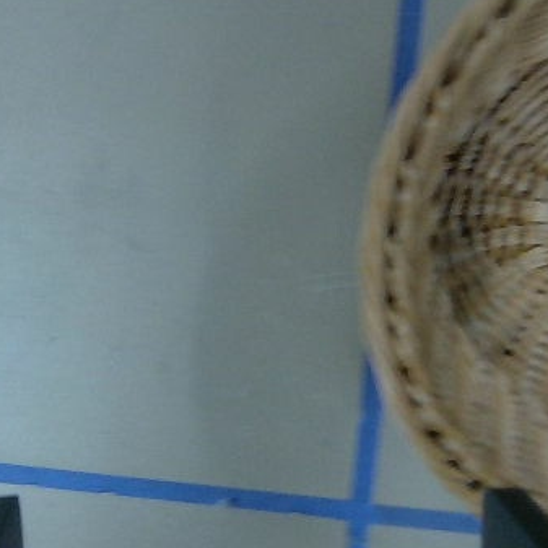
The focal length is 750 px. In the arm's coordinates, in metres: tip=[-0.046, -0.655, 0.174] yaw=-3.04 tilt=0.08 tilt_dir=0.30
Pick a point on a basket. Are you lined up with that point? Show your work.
Basket: at (537, 241)
Where the gripper would land: (252, 328)
Gap right in the picture: about 0.115 m
Gap up in the picture: about 0.039 m
Picture right, in the arm's axes = (cos(yaw), sin(yaw)) = (cos(-3.04), sin(-3.04)) = (-0.995, -0.101)
Picture up, in the arm's axes = (-sin(yaw), cos(yaw)) = (0.101, -0.995)
Move = gap right * picture right + gap up * picture up = 0.115 * (-0.995, -0.101) + 0.039 * (0.101, -0.995) = (-0.110, -0.050) m
New position = tip + move = (-0.046, -0.655) + (-0.110, -0.050) = (-0.156, -0.705) m
Distance to move = sqrt((-0.110)^2 + (-0.050)^2) = 0.121 m
Lined up (within 0.02 m)? 0.121 >= 0.02, so no
